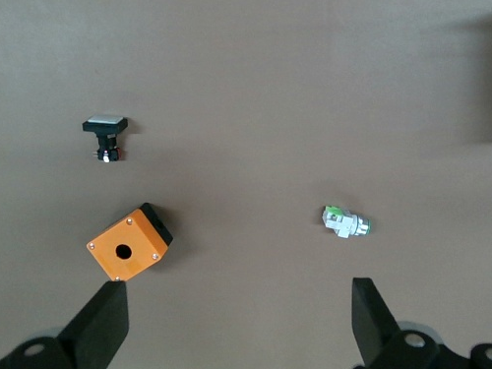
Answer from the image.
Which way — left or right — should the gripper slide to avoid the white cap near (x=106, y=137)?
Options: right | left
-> right
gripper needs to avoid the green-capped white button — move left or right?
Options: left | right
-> left
